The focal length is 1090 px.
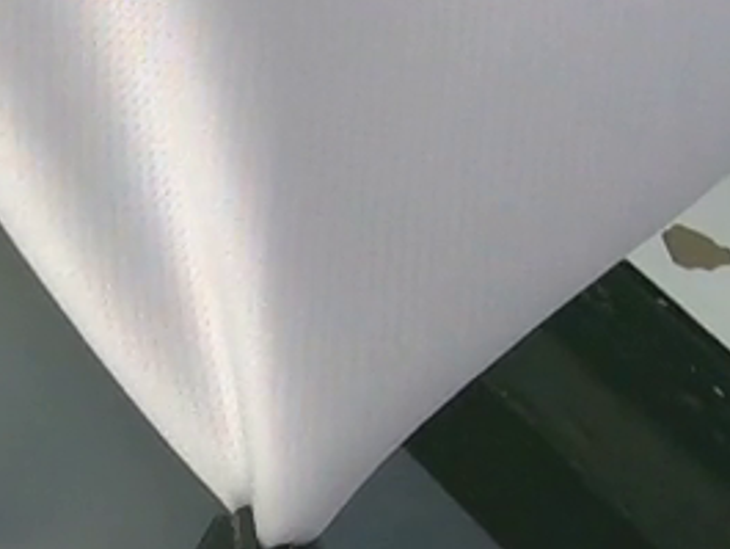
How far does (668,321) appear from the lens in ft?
0.984

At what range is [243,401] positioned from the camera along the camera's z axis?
5.06 inches

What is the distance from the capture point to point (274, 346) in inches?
5.04

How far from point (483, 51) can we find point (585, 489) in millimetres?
214

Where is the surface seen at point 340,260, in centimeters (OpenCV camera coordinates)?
(-0.3, -0.1, 13.3)

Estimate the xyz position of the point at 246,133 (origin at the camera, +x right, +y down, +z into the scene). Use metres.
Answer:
(-0.015, -0.017, 0.134)

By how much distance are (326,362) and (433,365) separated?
15 mm

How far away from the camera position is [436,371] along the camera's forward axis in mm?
138

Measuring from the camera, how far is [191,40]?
5.42 inches

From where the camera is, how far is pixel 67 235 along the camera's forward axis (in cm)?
13.6

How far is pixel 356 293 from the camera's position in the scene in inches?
5.21

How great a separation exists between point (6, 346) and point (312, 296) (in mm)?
490

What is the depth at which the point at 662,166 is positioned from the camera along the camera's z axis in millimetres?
162

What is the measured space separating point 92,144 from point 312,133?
2.8cm

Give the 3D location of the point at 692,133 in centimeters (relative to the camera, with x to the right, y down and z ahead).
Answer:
(4.7, -2.0, 16.3)

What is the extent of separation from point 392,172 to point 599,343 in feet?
0.624

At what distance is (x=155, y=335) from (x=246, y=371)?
1.3cm

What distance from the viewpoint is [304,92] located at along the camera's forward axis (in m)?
0.139

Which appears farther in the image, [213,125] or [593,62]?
[593,62]
